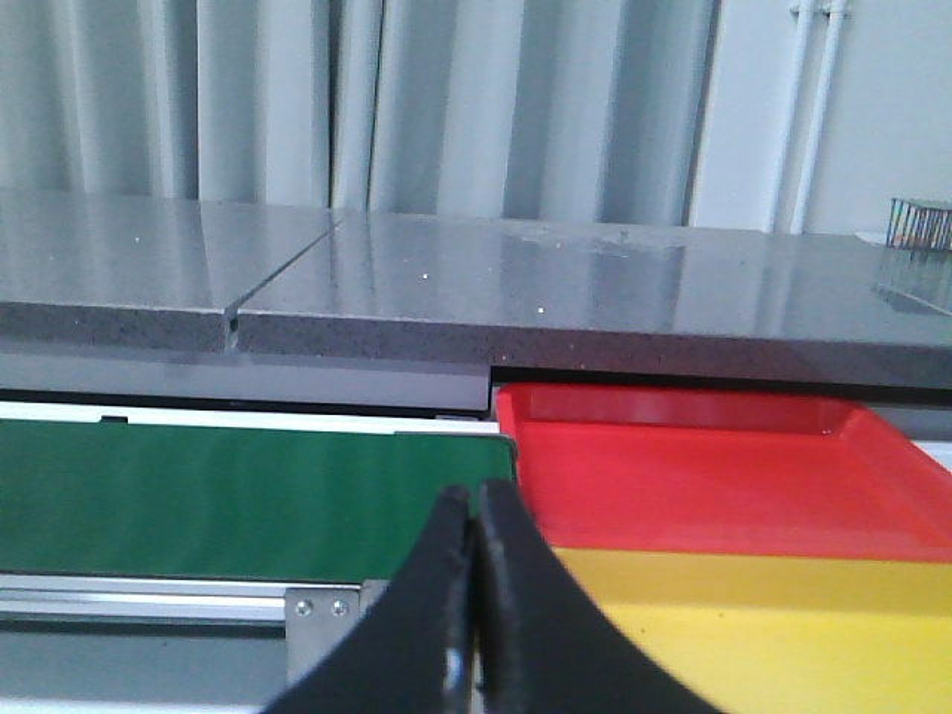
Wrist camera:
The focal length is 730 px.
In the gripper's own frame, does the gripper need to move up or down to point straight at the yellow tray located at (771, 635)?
down
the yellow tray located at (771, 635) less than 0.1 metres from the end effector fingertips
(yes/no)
No
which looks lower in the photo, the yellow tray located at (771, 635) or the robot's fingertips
The yellow tray located at (771, 635)
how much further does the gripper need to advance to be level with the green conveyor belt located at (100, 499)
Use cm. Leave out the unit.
23.1
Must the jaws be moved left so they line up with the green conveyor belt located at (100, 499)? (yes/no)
Yes
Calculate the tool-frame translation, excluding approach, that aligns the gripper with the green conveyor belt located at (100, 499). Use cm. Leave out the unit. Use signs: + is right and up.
(-19.8, -14.1)
